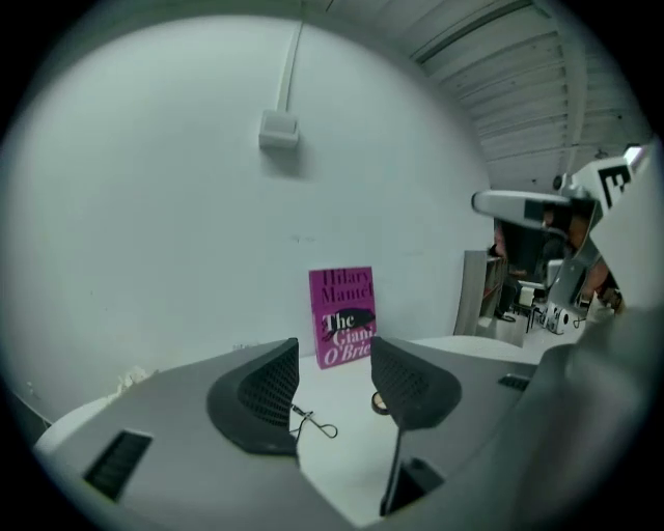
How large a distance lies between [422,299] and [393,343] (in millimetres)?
639

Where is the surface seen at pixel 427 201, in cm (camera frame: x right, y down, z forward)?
(39.8, -25.8, 56.3)

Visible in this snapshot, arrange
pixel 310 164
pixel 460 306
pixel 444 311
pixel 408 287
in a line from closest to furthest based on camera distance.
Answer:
pixel 310 164, pixel 408 287, pixel 444 311, pixel 460 306

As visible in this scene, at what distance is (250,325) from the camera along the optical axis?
32.6 centimetres

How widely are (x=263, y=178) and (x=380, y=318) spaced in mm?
528

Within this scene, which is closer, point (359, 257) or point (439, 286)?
point (359, 257)

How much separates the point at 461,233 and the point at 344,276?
31.98 inches

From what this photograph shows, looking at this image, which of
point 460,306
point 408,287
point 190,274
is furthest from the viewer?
point 460,306

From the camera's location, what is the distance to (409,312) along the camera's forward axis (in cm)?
56.6

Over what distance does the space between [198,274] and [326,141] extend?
0.451 meters

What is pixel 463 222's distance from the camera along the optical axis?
740mm

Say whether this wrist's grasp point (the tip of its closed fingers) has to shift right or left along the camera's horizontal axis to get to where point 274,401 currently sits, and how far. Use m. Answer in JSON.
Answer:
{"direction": "left", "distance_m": 0.037}

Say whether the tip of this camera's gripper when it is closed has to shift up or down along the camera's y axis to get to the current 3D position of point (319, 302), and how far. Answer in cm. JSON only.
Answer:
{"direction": "down", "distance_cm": 3.5}

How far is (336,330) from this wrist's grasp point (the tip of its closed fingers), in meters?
0.269

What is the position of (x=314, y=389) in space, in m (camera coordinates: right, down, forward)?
(-0.037, 0.271, 0.282)

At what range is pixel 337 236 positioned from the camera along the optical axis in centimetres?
40.1

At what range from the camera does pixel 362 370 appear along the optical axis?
0.334 metres

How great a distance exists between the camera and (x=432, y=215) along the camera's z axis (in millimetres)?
582

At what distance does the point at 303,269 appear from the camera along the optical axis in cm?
37.0

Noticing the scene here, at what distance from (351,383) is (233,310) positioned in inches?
12.17

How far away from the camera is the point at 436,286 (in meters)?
0.641

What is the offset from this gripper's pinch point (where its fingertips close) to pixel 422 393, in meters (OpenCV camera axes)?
(0.027, -0.003, -0.065)

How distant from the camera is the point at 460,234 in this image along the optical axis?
2.381 feet

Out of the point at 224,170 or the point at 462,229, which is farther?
the point at 462,229

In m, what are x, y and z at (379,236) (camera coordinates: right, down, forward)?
(0.144, -0.082, 0.461)

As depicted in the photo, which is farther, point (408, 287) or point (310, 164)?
point (408, 287)

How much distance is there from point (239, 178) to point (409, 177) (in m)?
0.555
